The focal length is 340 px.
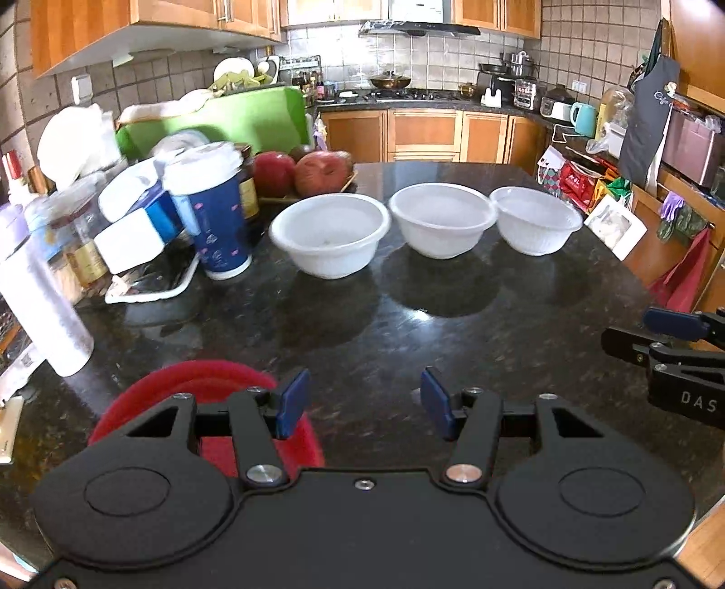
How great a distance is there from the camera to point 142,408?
0.734ft

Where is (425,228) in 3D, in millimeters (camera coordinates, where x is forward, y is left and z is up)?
(346, -62, 70)

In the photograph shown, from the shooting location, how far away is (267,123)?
1.917 ft

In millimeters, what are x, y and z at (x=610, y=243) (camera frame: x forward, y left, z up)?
(1312, -1181, 250)

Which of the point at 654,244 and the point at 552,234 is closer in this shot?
the point at 552,234

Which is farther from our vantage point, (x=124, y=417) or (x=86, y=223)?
(x=86, y=223)

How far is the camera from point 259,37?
142.9 centimetres

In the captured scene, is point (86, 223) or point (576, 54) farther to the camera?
point (576, 54)

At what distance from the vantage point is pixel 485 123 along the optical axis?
7.677ft

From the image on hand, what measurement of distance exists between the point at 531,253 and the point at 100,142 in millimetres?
619

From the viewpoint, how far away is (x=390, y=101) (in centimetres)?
222.3

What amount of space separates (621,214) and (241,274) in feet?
5.572

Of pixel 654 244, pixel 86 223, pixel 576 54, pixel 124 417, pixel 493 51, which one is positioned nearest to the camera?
pixel 124 417

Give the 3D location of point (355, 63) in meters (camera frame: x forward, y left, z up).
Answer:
(2.472, 0.091, 2.040)

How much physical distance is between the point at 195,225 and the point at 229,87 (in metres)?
1.634

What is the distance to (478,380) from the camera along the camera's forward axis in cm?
26.8

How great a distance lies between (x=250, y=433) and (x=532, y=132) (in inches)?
119.84

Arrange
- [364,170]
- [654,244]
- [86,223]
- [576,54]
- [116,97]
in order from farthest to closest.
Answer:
1. [576,54]
2. [654,244]
3. [116,97]
4. [364,170]
5. [86,223]

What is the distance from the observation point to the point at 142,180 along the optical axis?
356mm

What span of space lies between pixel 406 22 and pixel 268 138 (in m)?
2.260

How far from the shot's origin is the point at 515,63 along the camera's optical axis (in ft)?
7.461

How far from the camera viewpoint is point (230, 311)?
342mm

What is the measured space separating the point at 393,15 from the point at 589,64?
1526mm
